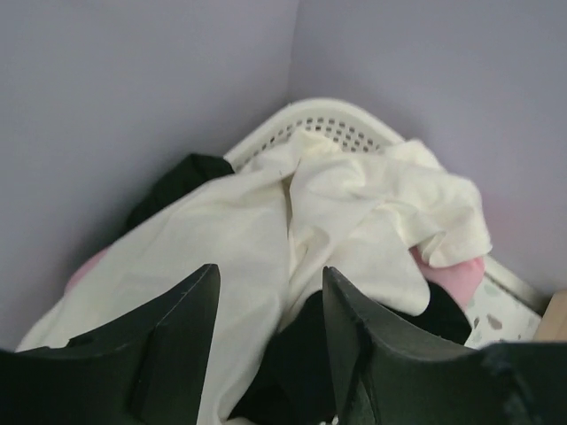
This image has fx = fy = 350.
Is the fingertip distance to the cloth at (310, 205) shorter than 300 mm? Yes or no?
yes

Can you tell me the distance from the gripper's fingers to the white basket at (347, 124)? Roughly is fine.
roughly 246 mm

